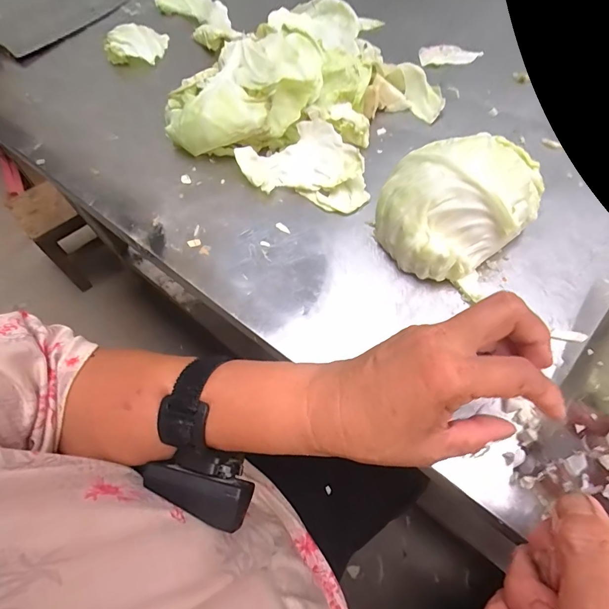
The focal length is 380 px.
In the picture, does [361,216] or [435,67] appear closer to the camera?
[361,216]

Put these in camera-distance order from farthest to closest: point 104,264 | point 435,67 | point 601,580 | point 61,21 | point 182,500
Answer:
point 104,264, point 61,21, point 435,67, point 182,500, point 601,580

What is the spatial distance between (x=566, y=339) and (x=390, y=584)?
0.80 metres

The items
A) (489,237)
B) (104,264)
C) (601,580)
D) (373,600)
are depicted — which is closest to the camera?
(601,580)

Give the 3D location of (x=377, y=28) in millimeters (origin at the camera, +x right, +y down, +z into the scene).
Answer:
(98, -372, 517)

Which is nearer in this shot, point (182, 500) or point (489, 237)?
point (182, 500)

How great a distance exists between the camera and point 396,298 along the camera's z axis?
0.30 m

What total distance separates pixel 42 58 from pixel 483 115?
1.830 feet

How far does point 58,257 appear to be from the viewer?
3.714 feet

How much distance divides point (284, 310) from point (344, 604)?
11.85 inches

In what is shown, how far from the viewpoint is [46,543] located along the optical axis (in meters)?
0.17

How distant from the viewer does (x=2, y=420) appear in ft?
0.73

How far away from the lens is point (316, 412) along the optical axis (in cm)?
21.8

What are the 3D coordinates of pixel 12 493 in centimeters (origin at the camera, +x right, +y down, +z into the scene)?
(-14.0, 9.1, 18.4)

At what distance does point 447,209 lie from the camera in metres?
0.27

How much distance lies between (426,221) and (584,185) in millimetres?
193

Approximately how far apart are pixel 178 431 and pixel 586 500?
0.695 ft

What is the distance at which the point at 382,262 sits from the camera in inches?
12.62

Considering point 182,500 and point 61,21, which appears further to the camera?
point 61,21

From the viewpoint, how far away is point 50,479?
8.03 inches

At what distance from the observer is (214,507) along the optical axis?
0.25 meters

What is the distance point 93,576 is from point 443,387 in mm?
187

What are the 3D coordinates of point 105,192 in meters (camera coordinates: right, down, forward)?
(-0.189, -0.107, 0.365)
